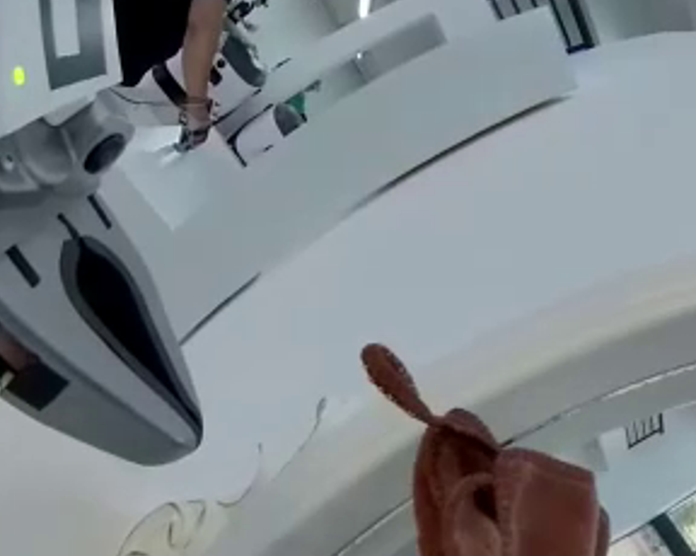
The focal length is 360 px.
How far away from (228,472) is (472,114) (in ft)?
3.26

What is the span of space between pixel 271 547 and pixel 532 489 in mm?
139

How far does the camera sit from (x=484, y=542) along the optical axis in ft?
0.25

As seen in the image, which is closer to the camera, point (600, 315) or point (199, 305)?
point (600, 315)

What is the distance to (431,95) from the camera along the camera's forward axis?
945 millimetres

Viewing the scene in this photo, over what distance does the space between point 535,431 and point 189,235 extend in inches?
42.92

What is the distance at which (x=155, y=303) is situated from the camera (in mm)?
179

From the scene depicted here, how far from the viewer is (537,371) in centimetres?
13.6

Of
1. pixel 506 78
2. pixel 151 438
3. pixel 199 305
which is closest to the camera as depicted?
pixel 151 438

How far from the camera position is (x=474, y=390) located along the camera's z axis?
0.15 m

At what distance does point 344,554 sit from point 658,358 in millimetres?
188

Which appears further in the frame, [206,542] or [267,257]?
[267,257]

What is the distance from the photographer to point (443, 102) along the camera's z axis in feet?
3.11

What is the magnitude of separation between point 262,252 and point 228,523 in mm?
928

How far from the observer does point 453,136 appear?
0.97 m

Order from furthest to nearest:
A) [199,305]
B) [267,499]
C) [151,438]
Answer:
[199,305] → [267,499] → [151,438]

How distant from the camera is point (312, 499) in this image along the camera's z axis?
161mm

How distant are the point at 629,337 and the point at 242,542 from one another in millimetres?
222

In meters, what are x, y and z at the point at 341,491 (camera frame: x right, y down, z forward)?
(-0.008, 0.099, 0.156)

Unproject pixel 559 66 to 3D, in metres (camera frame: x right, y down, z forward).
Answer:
(0.520, -0.625, 0.891)

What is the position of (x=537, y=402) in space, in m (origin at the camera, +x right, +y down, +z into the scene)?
(0.082, 0.052, 0.138)

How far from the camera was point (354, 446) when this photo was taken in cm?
17.3

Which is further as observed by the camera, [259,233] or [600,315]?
[259,233]
